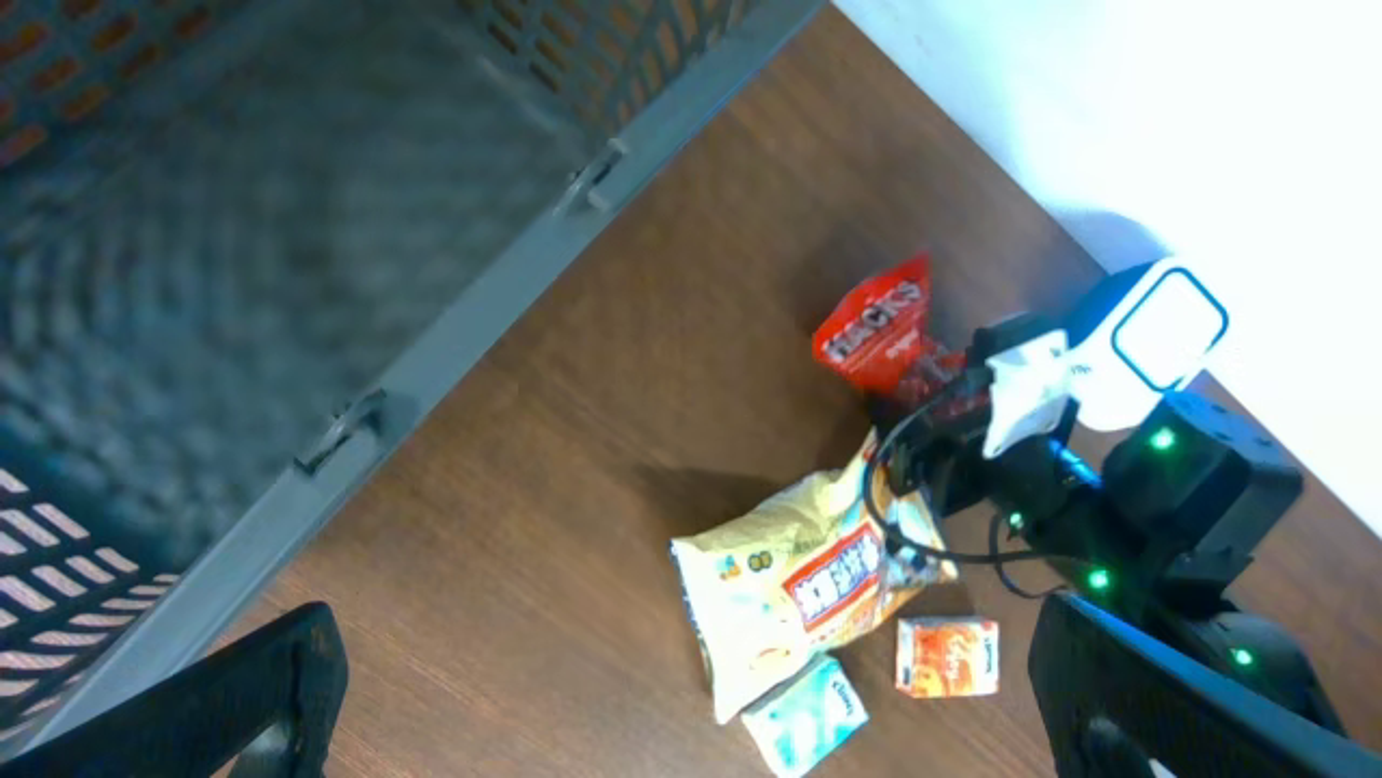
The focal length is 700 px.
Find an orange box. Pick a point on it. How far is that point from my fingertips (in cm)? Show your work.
Where the fingertips would meet: pixel (686, 639), depth ≈ 9.5 cm
Orange box: pixel (946, 647), depth ≈ 52.4 cm
Ahead = object depth − fingertip depth = 52.4 − 9.5 = 42.9 cm
Right of the fingertips ≈ 19.1 cm
Down from the fingertips ≈ 15.8 cm
Distance = √(ahead² + right² + down²) = √(42.9² + 19.1² + 15.8²) = 49.5 cm
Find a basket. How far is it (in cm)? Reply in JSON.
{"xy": [314, 176], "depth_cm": 42.4}
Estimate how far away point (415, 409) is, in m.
0.193
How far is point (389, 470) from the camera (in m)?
0.443
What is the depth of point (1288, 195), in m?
0.492
